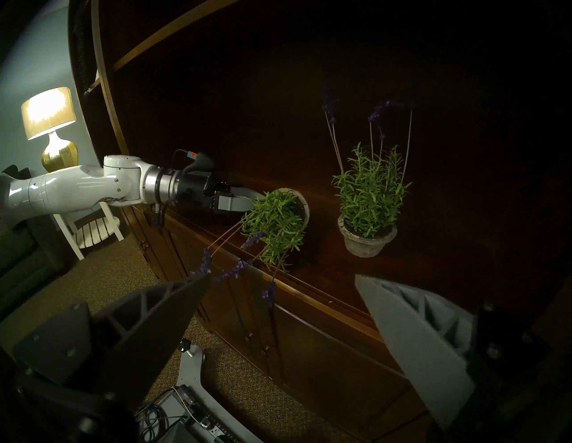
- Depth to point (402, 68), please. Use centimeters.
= 34.6
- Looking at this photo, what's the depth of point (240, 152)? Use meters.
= 0.722
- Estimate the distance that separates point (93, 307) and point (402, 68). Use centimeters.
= 187.5
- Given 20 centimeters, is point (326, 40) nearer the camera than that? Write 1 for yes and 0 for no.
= 0
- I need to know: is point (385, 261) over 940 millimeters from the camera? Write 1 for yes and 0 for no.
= 0
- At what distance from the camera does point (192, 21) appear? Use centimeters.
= 23.5
